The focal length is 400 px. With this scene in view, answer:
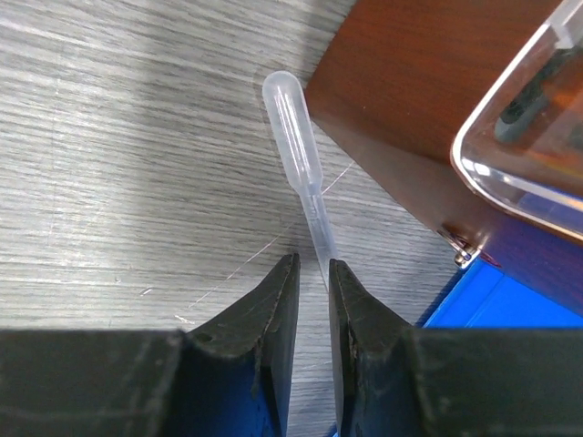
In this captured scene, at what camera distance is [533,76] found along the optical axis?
71mm

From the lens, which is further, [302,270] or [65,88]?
[302,270]

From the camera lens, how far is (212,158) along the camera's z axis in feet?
0.423

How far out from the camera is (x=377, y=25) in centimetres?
10.6

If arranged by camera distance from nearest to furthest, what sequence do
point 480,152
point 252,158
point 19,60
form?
point 480,152 < point 19,60 < point 252,158

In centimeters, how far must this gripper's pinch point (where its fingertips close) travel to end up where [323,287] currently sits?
2.0

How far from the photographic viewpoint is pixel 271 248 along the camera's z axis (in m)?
0.149

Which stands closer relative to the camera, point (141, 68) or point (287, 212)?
point (141, 68)

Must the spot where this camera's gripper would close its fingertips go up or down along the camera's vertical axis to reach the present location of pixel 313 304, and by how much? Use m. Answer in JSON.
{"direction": "down", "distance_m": 0.019}

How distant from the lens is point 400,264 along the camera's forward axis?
6.72 inches

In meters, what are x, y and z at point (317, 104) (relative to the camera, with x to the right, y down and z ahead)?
(0.008, -0.035, 0.122)

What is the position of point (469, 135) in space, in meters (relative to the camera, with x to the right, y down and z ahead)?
(0.034, -0.016, 0.073)

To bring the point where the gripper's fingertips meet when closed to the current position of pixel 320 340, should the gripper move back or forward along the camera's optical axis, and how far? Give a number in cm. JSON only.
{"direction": "forward", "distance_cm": 2.7}

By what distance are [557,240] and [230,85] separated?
0.096 m

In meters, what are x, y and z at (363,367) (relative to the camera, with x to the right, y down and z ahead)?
(0.008, 0.017, 0.043)

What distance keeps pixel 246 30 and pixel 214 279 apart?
8.5cm

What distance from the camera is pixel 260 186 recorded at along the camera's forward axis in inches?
5.41

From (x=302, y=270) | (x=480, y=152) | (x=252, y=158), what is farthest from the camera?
(x=302, y=270)

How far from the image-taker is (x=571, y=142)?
0.066 metres

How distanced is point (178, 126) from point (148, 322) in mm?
73

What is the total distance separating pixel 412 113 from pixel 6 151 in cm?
10.8

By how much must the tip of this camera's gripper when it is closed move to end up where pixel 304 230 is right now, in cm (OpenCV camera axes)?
(-0.2, -1.3, 0.1)

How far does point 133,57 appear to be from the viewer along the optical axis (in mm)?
111

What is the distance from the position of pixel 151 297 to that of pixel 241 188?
5.1cm

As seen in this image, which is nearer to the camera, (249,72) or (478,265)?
(249,72)

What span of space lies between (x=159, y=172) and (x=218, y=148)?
1.9 cm

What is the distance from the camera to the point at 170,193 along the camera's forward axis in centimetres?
13.0
